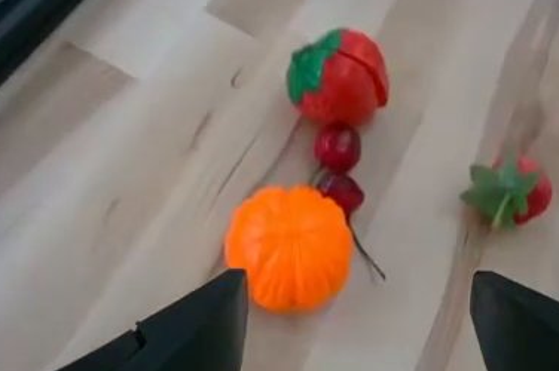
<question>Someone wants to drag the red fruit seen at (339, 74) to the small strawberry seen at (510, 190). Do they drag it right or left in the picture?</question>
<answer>right</answer>
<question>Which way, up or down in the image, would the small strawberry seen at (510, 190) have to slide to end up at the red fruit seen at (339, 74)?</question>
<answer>up</answer>
